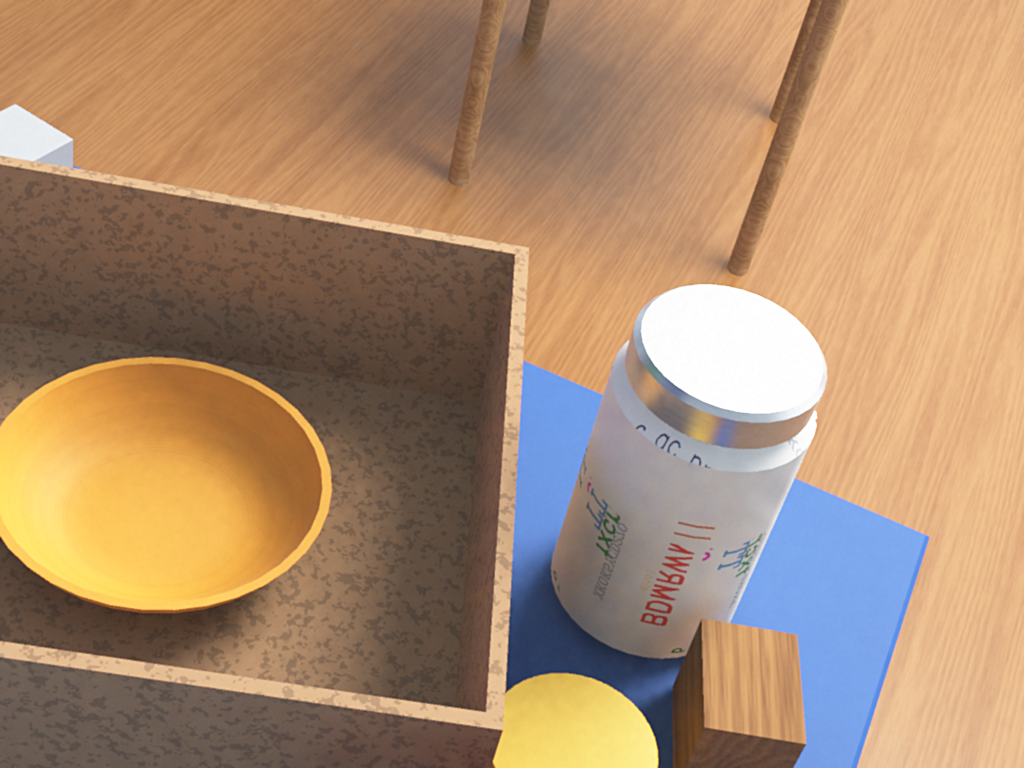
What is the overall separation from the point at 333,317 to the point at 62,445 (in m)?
0.105

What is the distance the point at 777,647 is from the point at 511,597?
9.3 cm

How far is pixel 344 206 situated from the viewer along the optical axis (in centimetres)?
205.8

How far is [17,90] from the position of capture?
2103 mm

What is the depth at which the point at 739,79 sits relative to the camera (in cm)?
245.4

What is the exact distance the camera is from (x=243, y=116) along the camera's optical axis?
84.80 inches

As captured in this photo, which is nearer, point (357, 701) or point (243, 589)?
point (357, 701)

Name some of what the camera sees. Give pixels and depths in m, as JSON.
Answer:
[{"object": "bowl", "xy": [160, 484], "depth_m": 0.551}]

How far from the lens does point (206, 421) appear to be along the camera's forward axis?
1.858 feet

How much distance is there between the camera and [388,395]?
1.993 ft

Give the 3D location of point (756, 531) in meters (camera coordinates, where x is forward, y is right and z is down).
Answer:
(0.505, 0.075, 0.045)

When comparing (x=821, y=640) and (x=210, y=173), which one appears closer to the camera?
(x=821, y=640)

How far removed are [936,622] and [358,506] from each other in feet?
4.239

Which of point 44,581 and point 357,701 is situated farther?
point 44,581

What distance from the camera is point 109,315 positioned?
59.2 centimetres

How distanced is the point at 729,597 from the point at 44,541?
0.218 meters

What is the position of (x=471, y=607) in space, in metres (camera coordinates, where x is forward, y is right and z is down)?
(0.512, -0.013, 0.070)

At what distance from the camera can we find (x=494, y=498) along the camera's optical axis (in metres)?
0.497
